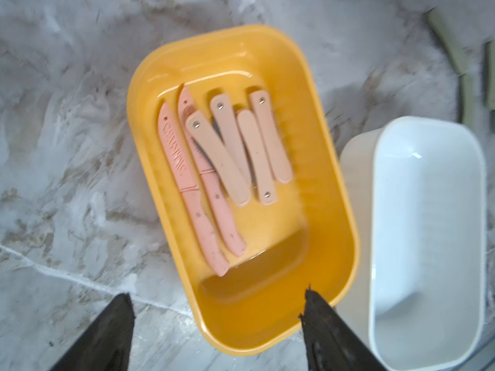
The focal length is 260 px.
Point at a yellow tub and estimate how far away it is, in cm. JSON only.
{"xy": [298, 234], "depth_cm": 29.7}
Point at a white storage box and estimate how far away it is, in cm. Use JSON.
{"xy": [412, 307], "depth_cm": 34.2}
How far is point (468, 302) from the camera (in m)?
0.296
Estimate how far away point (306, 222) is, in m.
0.293
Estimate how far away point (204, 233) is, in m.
0.261
